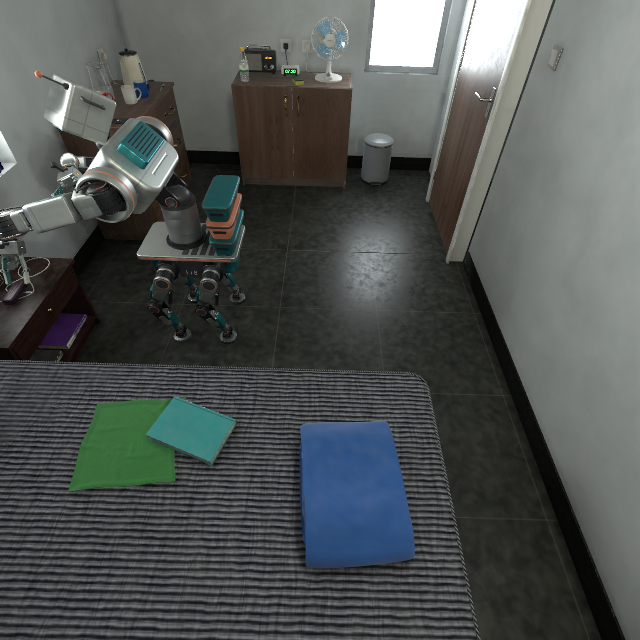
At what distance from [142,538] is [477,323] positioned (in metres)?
2.039

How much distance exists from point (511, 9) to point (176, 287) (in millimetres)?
2369

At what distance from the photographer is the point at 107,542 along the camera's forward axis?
1.094 meters

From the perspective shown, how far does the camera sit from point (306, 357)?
2216 mm

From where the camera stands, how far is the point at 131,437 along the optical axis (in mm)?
1304

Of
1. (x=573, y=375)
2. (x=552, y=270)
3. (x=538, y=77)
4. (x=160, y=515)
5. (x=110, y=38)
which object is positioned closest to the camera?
(x=160, y=515)

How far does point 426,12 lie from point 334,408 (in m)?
3.195

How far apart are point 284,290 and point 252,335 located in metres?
0.426

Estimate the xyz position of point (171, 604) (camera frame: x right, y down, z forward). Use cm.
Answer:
(-36.9, 70.6, 100.0)

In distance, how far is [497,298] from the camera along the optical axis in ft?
7.497

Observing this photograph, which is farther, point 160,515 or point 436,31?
point 436,31

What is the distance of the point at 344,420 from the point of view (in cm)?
137.3

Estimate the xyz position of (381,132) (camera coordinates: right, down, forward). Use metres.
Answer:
(0.551, -1.680, 3.613)

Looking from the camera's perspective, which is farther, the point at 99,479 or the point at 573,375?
the point at 573,375

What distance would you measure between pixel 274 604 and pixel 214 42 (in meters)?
3.660

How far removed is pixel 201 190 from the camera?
3479mm

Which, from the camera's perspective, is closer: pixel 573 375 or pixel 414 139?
pixel 573 375

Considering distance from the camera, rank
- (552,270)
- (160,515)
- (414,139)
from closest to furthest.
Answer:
(160,515) → (552,270) → (414,139)

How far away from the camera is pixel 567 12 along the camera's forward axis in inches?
66.97

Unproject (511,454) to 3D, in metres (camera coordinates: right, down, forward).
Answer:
(0.877, 0.616, 1.847)

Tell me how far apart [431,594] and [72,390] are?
130.8cm

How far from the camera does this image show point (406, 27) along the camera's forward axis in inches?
122.70

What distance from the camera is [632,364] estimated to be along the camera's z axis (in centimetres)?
129.3
